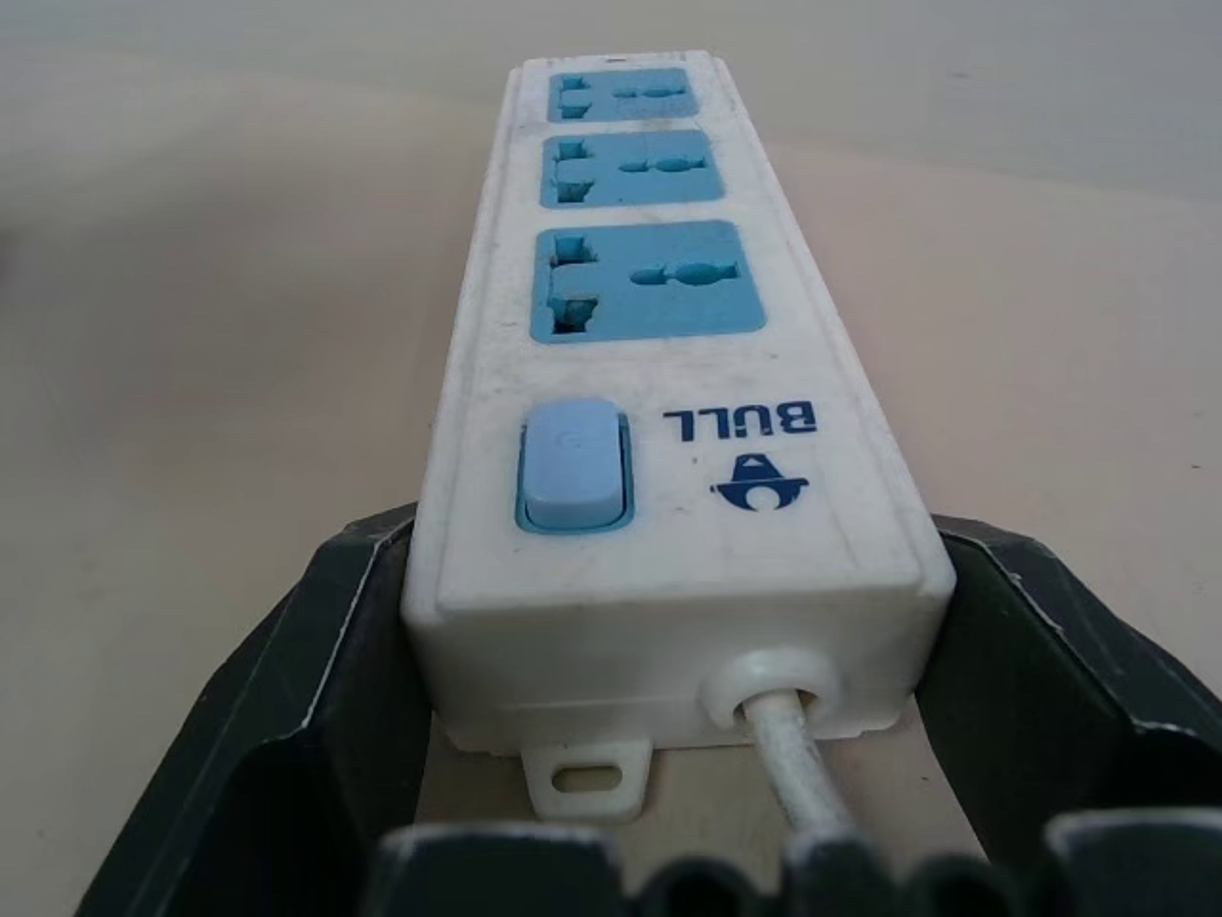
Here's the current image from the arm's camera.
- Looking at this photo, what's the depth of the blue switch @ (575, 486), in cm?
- Roughly 8 centimetres
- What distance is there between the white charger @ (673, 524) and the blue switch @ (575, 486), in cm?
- Roughly 1 centimetre
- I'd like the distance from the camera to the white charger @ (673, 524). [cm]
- Roughly 8 centimetres
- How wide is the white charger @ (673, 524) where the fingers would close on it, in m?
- Roughly 0.06 metres
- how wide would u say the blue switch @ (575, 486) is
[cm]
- Roughly 1 centimetre
